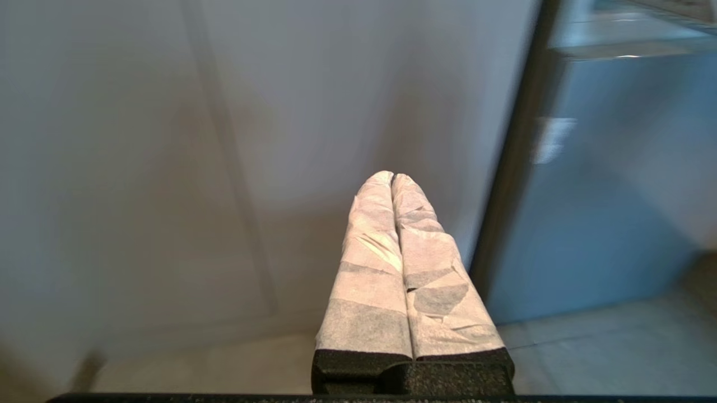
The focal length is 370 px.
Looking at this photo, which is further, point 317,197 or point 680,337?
point 680,337

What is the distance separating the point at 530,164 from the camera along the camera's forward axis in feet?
2.303

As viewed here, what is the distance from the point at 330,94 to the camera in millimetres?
628

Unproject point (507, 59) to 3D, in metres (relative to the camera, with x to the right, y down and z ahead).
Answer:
(0.259, -0.247, 0.640)

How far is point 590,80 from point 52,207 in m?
0.962

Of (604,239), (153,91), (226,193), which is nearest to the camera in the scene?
(153,91)

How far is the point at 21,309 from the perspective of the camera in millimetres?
792

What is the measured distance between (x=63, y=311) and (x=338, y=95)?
2.691ft

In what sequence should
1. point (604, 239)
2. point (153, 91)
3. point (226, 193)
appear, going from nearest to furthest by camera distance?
point (153, 91), point (226, 193), point (604, 239)

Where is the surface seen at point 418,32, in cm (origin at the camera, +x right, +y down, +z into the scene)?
(9.4, -26.8, 58.7)

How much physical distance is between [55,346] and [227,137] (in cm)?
72.0

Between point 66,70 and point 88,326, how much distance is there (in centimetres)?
66.9

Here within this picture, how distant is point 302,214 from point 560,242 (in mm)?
596

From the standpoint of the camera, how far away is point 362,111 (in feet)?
2.158

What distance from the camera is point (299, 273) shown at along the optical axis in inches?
35.65

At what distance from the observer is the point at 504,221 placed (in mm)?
822

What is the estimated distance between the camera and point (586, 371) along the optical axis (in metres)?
0.977

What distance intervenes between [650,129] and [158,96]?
86.2 centimetres

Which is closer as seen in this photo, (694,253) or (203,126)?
(203,126)

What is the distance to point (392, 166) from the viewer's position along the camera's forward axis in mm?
726

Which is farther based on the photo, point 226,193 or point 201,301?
point 201,301

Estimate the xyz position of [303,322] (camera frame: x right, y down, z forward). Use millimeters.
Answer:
(-155, 342, 1040)

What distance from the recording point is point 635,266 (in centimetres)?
96.8
